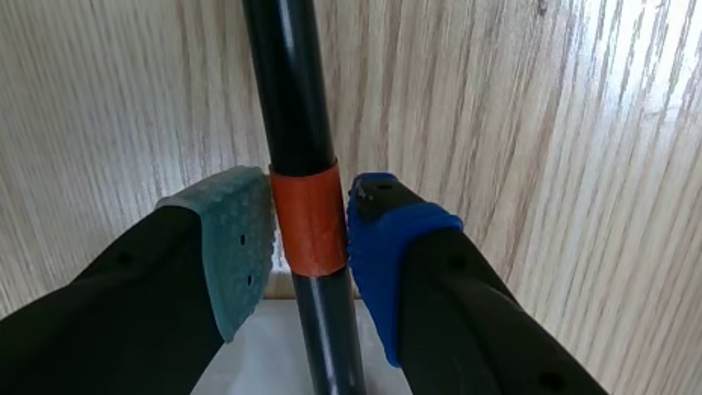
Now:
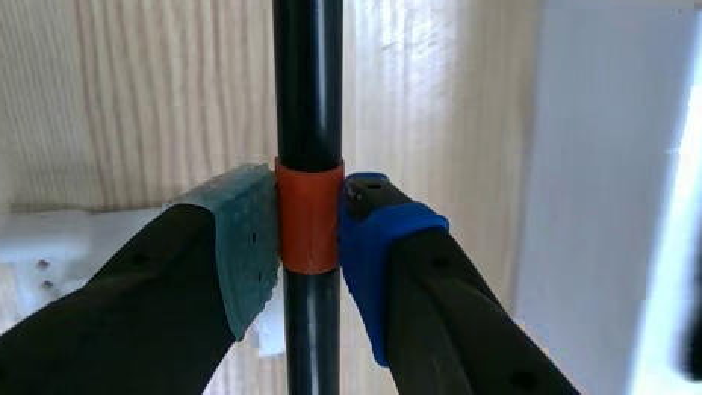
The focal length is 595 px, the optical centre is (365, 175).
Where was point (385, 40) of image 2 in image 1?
[654, 103]
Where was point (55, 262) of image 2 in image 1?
hidden
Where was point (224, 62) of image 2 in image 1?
[394, 122]
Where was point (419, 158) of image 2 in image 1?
[657, 266]
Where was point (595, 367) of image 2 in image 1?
out of view
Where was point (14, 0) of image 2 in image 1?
[93, 20]
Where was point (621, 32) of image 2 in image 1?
out of view
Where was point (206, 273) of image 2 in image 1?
on the gripper
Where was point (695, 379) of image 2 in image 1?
out of view
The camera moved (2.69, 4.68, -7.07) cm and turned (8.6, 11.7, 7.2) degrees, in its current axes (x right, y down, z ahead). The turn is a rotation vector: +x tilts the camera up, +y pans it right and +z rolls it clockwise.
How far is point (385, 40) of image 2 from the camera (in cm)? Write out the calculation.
In image 1: (654, 103)
Lens distortion: small
Without the rotation = (654, 103) rotated by (-8.6, -11.7, -7.2) degrees = (509, 169)
Parallax in y = 169 − 40 = 129 px
Pixels from centre = 169 − 175 = -6 px
Depth = (focal length × move down − pixels from centre × move ahead) ÷ parallax = (595 × 4.68 − (-6) × (-7.07)) ÷ 129 = (2784.6 − 42.42) ÷ 129 = 2742.18 ÷ 129 = 21.3 cm
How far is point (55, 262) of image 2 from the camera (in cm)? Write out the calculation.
In image 1: hidden, so can't triangulate
Estimated depth ≈ 18.6 cm
